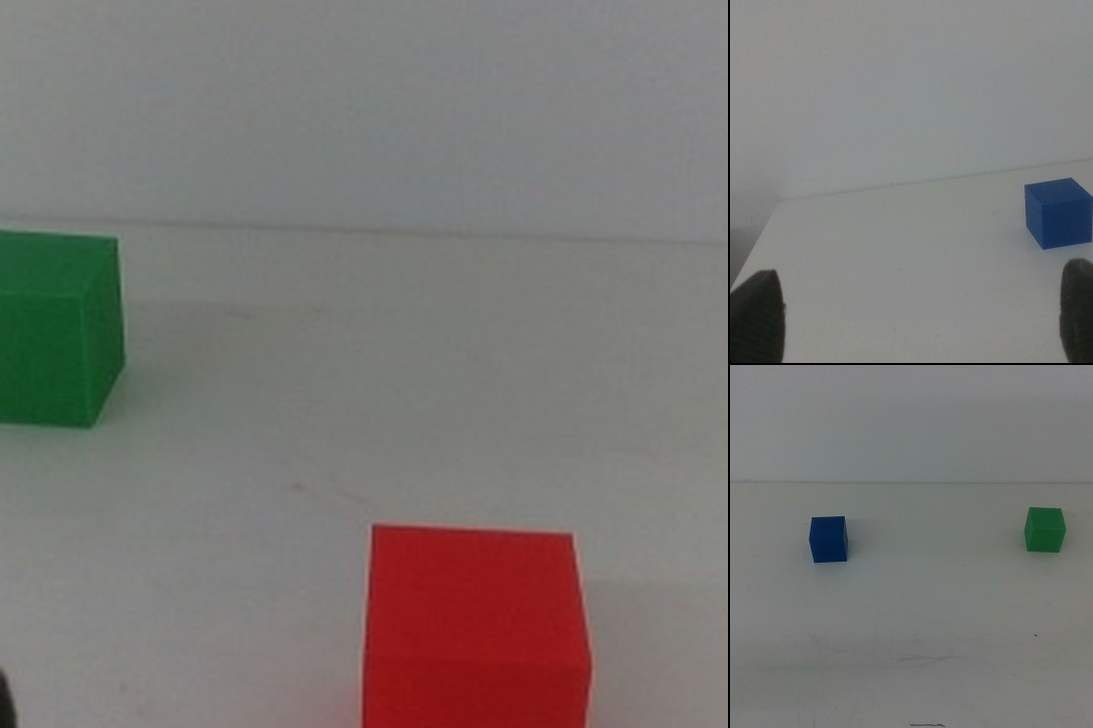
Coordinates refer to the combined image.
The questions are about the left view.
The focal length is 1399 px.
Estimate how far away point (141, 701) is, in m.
0.362
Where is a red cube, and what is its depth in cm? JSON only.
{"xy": [472, 673], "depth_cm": 30.7}
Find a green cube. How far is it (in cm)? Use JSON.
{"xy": [29, 330], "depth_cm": 46.8}
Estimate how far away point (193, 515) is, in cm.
44.0
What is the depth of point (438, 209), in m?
0.641
